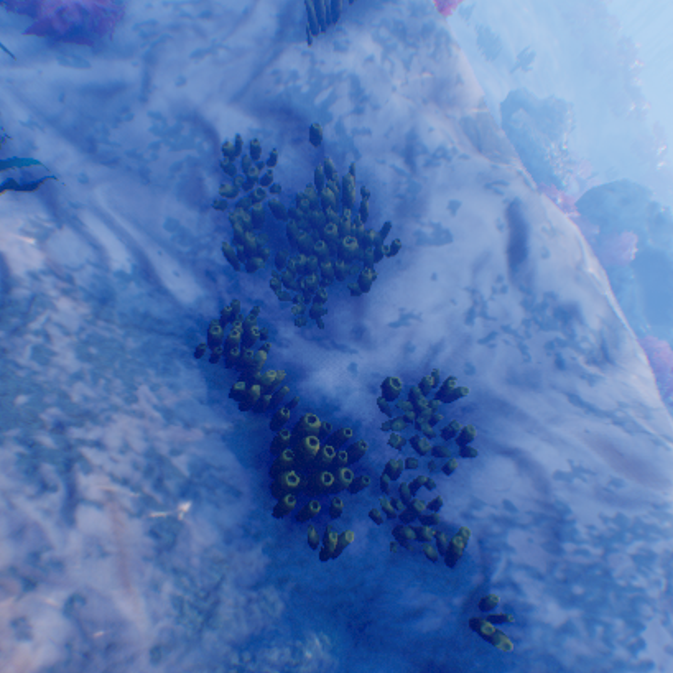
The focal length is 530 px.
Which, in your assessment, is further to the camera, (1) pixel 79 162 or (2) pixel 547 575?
(1) pixel 79 162

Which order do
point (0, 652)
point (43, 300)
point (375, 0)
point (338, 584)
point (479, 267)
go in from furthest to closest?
point (375, 0) → point (479, 267) → point (43, 300) → point (338, 584) → point (0, 652)

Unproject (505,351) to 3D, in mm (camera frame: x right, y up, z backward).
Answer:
(2245, -228, -7024)

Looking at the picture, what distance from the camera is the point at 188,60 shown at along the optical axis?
8.03 m

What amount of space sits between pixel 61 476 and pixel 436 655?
4.04m

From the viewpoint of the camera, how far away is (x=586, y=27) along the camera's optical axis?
84.8ft

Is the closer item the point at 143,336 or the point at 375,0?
the point at 143,336

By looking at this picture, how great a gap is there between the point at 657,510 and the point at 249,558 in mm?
4478

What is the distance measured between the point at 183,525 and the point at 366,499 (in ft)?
6.83

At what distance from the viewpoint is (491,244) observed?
24.3ft

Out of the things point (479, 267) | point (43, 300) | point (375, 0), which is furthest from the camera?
point (375, 0)

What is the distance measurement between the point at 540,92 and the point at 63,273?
22980 millimetres

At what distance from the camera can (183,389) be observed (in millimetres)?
5983

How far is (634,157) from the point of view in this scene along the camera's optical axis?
2638 cm

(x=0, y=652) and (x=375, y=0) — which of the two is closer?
(x=0, y=652)

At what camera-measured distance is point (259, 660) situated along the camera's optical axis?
4.44 meters

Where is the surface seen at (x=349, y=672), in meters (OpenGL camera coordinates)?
(0.13, -3.25, -4.80)

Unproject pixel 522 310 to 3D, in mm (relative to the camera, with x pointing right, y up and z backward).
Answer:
(2528, 324, -7263)

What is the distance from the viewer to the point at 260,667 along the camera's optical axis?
441 cm

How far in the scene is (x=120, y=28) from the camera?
8.28 m

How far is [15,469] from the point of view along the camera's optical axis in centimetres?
439

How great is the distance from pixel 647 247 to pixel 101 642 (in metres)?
16.4

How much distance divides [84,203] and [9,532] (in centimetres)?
448
